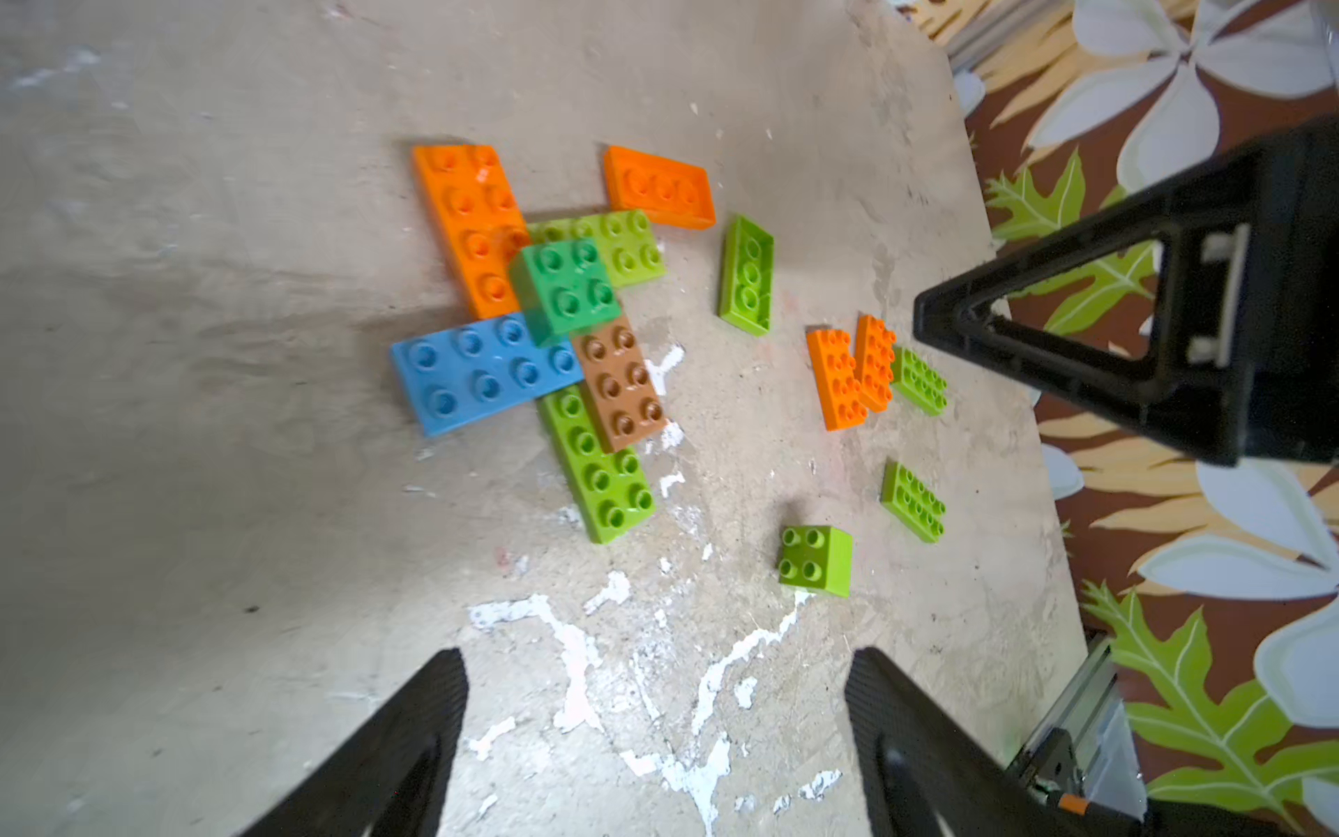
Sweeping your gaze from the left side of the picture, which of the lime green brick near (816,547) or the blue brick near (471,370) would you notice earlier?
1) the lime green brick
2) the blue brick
2

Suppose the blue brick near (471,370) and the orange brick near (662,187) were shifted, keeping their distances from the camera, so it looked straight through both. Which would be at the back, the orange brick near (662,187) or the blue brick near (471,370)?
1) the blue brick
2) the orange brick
2

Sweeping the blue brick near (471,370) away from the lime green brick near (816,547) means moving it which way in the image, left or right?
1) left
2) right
1

